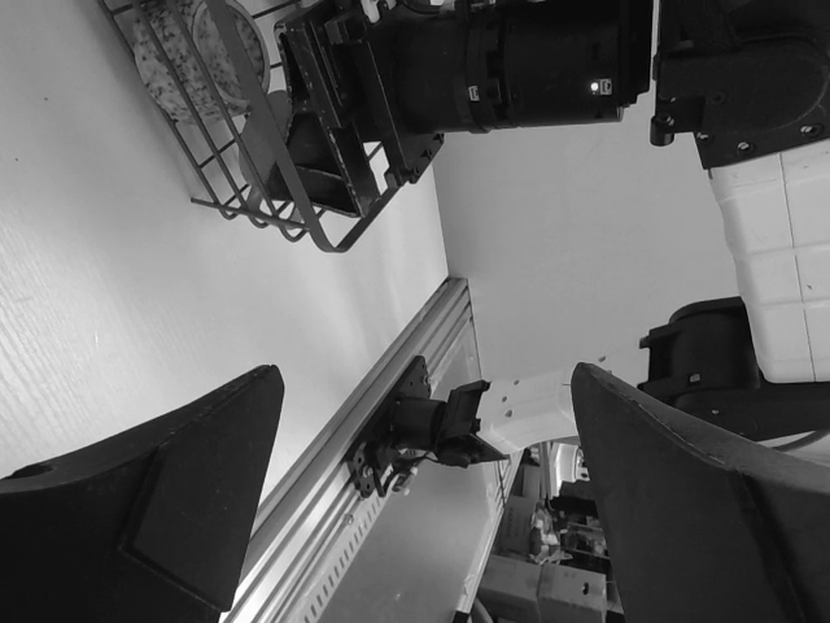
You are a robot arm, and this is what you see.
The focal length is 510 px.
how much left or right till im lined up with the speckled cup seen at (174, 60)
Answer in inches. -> Left: 5.5 in
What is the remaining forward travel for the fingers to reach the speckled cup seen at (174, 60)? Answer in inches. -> 8.0 in
